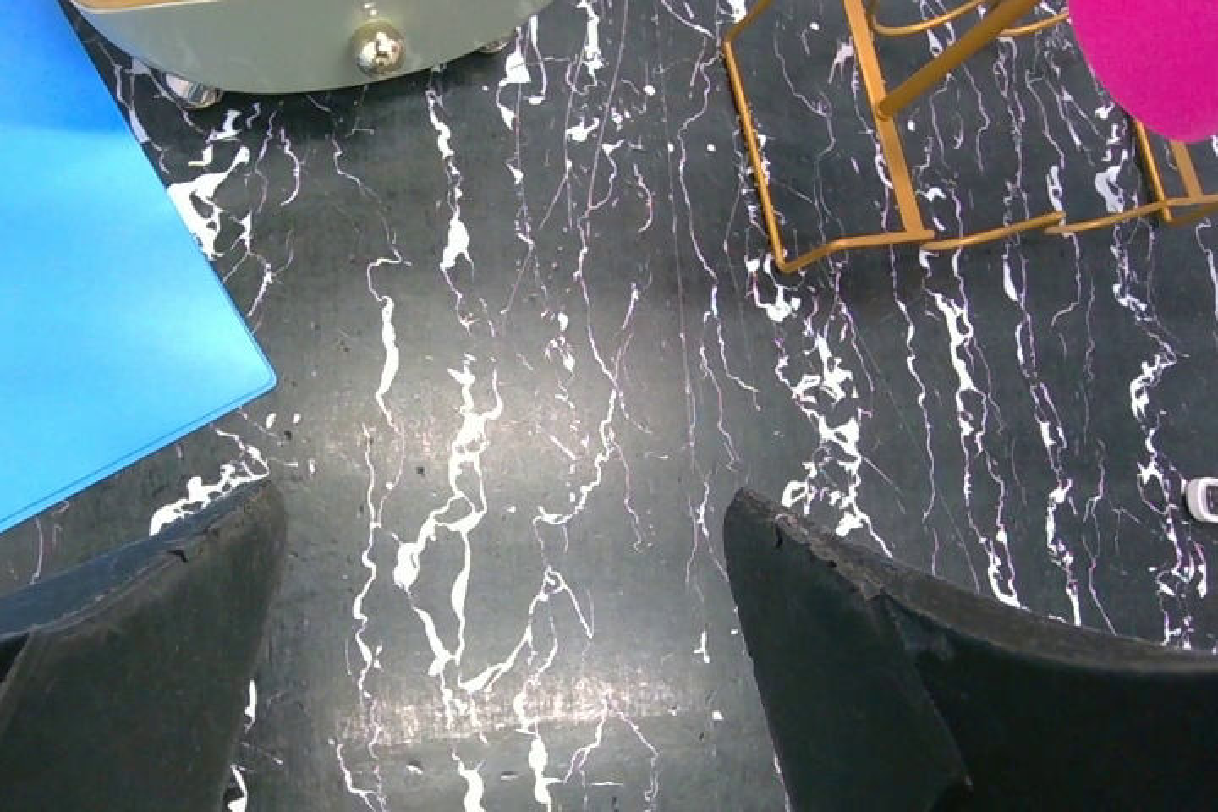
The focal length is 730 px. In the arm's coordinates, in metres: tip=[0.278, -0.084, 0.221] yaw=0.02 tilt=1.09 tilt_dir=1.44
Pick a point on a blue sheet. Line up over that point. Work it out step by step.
Blue sheet: at (32, 342)
Spot straight below the gripper: (384, 530)
Offset right in the image: about -0.153 m
Offset up in the image: about 0.077 m
Image right, in the arm's axes = (cos(yaw), sin(yaw)) = (cos(0.02), sin(0.02)) = (1.000, 0.020)
Image up, in the arm's axes = (-sin(yaw), cos(yaw)) = (-0.020, 1.000)
Move = offset right * image right + offset up * image up = -0.153 * (1.000, 0.020) + 0.077 * (-0.020, 1.000) = (-0.155, 0.074) m
Target = tip + move = (0.278, -0.084) + (-0.155, 0.074) = (0.123, -0.010) m
Distance to move = sqrt((-0.155)^2 + 0.074^2) = 0.172 m
Lined up before moving (within 0.02 m)? 0.172 >= 0.02, so no
